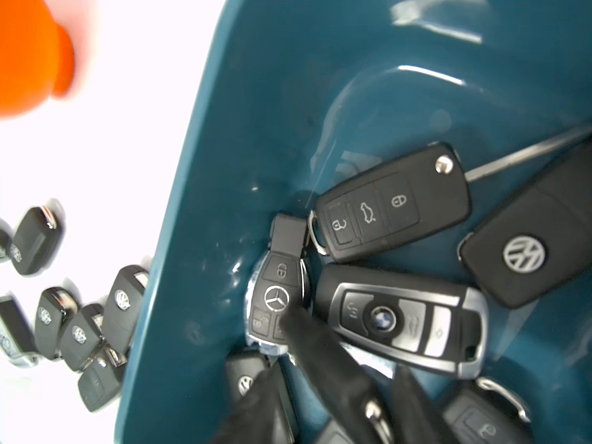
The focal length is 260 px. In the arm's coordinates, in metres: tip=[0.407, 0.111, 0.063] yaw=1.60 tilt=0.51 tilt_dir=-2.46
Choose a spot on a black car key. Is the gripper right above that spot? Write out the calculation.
Black car key: at (340, 378)
Where the gripper would land: (333, 384)
Error right in the picture ~ 0.006 m
Error up in the picture ~ 0.009 m
Picture right, in the arm's axes = (cos(yaw), sin(yaw)) = (cos(1.60), sin(1.60)) = (-0.029, 1.000)
Picture up, in the arm's axes = (-sin(yaw), cos(yaw)) = (-1.000, -0.029)
Move = error right * picture right + error up * picture up = 0.006 * (-0.029, 1.000) + 0.009 * (-1.000, -0.029) = (-0.009, 0.006) m
Target = tip + move = (0.407, 0.111) + (-0.009, 0.006) = (0.398, 0.117) m
Length of the move = sqrt((-0.009)**2 + 0.006**2) = 0.011 m
Lined up (within 0.02 m)? 0.011 < 0.02, so yes
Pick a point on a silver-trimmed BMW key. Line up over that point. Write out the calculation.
Silver-trimmed BMW key: at (401, 321)
Where the gripper would land: (333, 384)
Error right in the picture ~ 0.021 m
Error up in the picture ~ 0.015 m
Picture right, in the arm's axes = (cos(yaw), sin(yaw)) = (cos(1.60), sin(1.60)) = (-0.029, 1.000)
Picture up, in the arm's axes = (-sin(yaw), cos(yaw)) = (-1.000, -0.029)
Move = error right * picture right + error up * picture up = 0.021 * (-0.029, 1.000) + 0.015 * (-1.000, -0.029) = (-0.016, 0.021) m
Target = tip + move = (0.407, 0.111) + (-0.016, 0.021) = (0.391, 0.132) m
Length of the move = sqrt((-0.016)**2 + 0.021**2) = 0.026 m
Lined up to begin with (within 0.02 m)? 0.026 >= 0.02, so no
